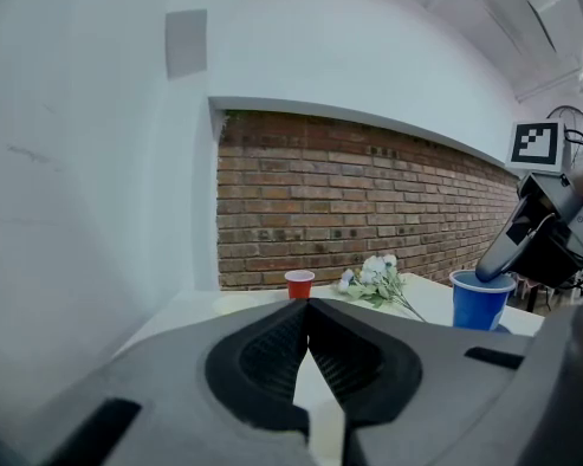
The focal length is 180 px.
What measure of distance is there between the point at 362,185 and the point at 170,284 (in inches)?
33.37

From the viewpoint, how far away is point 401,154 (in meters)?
0.81

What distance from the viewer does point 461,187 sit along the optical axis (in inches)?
35.67

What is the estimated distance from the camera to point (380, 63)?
58.2 cm

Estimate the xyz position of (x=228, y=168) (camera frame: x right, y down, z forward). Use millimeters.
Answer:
(-259, -259, 682)

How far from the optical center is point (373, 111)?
606mm

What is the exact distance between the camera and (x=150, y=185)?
0.45 meters

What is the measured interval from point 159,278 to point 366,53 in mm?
1258

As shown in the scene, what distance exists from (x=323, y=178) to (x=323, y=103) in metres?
0.31

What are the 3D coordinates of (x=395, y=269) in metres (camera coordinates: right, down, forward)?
(0.300, 0.111, 0.470)

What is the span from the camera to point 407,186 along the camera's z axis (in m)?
0.82

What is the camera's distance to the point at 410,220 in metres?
0.84

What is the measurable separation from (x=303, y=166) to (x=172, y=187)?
1.665ft

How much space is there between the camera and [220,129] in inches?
25.94

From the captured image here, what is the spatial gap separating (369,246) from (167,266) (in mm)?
806

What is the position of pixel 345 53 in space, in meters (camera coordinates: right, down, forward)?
(0.236, -0.812, 0.553)

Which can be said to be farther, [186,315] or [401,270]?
[401,270]

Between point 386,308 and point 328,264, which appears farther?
point 328,264

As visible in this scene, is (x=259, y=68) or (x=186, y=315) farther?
(x=259, y=68)

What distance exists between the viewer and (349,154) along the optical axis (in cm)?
75.8

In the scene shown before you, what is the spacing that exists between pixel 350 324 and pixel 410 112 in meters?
1.00

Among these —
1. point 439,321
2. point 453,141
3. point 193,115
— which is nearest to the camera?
point 439,321

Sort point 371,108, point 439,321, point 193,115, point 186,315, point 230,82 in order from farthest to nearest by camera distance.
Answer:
1. point 371,108
2. point 230,82
3. point 193,115
4. point 186,315
5. point 439,321
